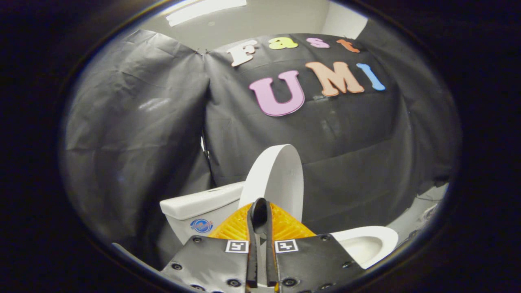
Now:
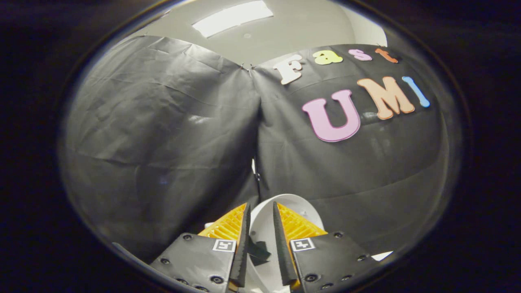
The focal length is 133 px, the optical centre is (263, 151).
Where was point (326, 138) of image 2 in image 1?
[271, 112]
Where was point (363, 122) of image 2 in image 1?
[308, 98]
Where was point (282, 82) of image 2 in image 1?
[233, 64]
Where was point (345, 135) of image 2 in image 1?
[289, 110]
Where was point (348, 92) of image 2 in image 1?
[295, 72]
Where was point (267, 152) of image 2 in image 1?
[214, 128]
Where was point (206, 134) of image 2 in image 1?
[154, 114]
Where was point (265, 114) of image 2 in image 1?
[213, 93]
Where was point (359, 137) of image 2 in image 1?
[304, 112]
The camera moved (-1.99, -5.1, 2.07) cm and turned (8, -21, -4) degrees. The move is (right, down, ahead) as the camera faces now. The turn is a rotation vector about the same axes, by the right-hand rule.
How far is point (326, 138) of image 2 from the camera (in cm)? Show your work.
Match in image 1: (271, 112)
Lens distortion: too large to triangulate
Estimated depth ~ 66.5 cm
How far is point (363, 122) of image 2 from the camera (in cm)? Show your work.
Match in image 1: (308, 98)
Lens distortion: too large to triangulate
Estimated depth ~ 54.6 cm
